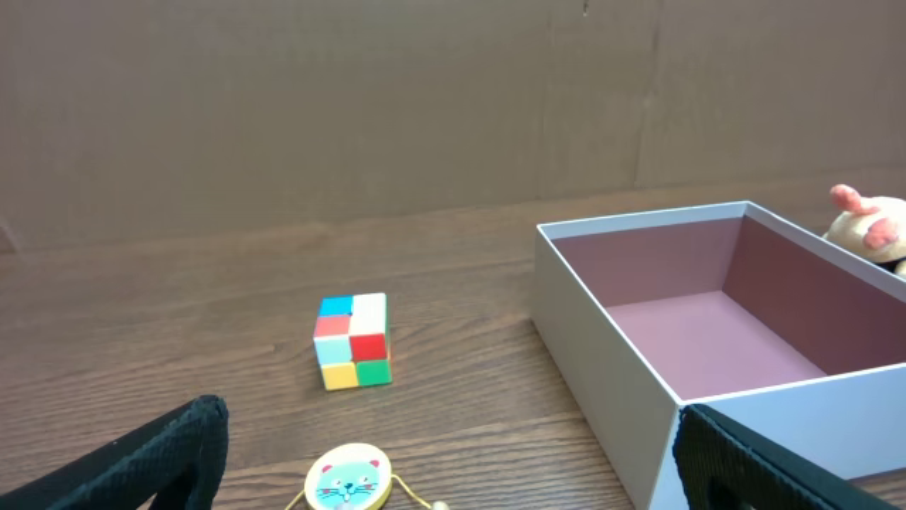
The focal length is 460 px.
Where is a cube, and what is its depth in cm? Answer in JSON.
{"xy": [350, 326], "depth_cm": 32.3}
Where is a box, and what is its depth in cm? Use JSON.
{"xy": [702, 306], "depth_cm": 41.1}
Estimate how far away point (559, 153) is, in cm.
61.5
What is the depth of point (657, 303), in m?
0.417
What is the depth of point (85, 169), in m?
0.523
